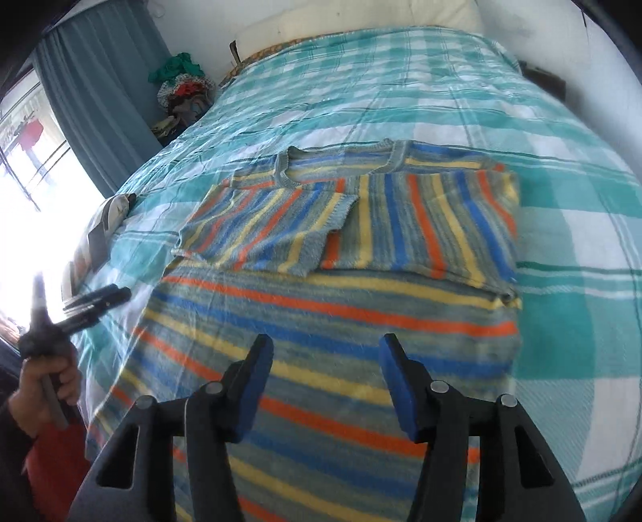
**The point at <427, 87> vs the point at <227, 99>, which is nearer the lens?
[1] the point at <227, 99> [2] the point at <427, 87>**
2

**Could you tell me how far apart the point at <370, 400> and the point at <255, 321> really are?
[1] 2.0in [2] 4.3in**
2

**Given 20in, is the point at <331, 83> nearer the camera than that?
[1] No [2] Yes**
1

